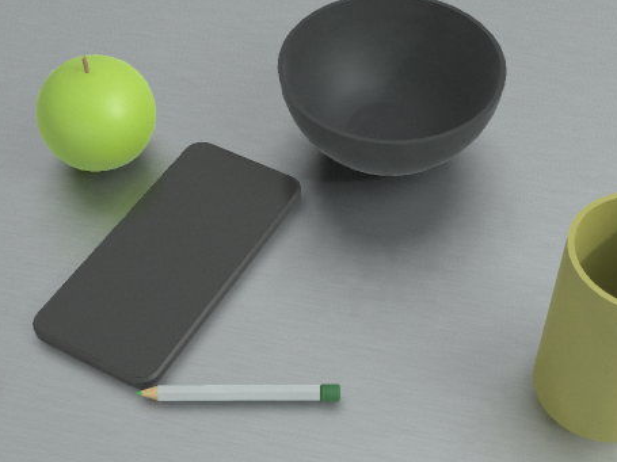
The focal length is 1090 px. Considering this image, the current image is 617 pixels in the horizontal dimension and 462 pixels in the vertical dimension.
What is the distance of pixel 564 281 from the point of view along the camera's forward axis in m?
0.474

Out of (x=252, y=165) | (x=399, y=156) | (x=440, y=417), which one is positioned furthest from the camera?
(x=252, y=165)

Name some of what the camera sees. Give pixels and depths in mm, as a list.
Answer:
- phone (167,264): 588 mm
- pencil (244,392): 535 mm
- bowl (391,81): 681 mm

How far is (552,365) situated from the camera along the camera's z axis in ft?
1.674

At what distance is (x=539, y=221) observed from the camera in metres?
0.615

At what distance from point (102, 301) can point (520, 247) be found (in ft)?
0.755

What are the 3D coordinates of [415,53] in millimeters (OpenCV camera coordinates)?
(67, -111, 676)

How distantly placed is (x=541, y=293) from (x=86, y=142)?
0.263m

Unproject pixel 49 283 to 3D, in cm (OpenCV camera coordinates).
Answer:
(-14.1, 2.9, 59.2)

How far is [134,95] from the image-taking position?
2.008 feet

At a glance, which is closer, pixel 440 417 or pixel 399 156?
pixel 440 417

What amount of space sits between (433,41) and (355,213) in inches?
5.00

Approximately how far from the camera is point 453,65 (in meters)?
0.664

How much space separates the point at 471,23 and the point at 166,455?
0.310 metres

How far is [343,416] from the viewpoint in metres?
0.534

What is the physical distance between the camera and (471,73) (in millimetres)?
654

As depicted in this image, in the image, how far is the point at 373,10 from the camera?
26.21 inches

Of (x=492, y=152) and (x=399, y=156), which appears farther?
(x=492, y=152)
